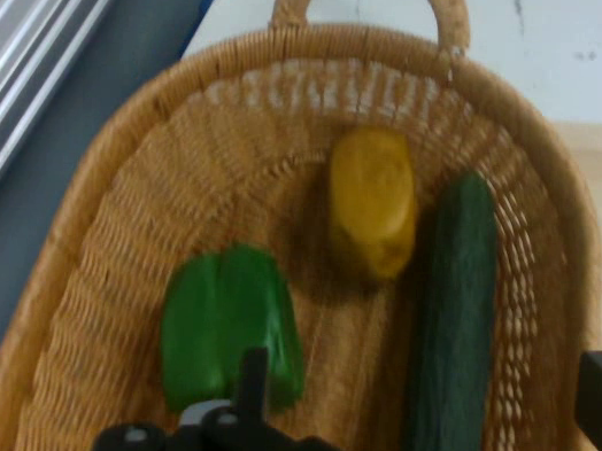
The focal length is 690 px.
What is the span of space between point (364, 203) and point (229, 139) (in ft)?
0.371

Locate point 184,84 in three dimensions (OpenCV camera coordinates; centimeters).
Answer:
(-6.4, -7.8, 38.7)

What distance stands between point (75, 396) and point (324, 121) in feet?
0.702

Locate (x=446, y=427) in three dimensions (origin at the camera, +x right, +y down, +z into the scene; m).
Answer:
(0.066, 0.092, 0.314)

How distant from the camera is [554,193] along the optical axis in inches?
13.97

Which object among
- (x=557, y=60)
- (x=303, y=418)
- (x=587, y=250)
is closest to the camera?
(x=587, y=250)

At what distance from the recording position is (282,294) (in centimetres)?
33.4

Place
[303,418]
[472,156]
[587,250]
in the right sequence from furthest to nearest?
[472,156] → [303,418] → [587,250]

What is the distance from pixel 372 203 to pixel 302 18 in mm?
113

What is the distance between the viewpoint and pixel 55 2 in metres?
0.548

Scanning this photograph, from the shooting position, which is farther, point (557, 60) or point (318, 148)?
point (557, 60)

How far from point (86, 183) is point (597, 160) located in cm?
30.6

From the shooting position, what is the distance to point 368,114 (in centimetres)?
42.5

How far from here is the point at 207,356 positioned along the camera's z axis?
31.0 centimetres

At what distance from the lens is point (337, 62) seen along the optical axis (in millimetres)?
404

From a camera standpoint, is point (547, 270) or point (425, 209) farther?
point (425, 209)

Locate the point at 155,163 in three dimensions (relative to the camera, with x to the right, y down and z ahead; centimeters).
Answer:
(-8.3, -3.5, 39.9)

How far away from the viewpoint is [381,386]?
1.212 feet

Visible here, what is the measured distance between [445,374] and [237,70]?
0.203m

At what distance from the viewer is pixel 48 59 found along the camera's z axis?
21.84 inches

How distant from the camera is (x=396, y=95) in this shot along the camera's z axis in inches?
16.16

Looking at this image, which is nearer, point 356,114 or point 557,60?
point 356,114

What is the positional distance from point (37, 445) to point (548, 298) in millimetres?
254
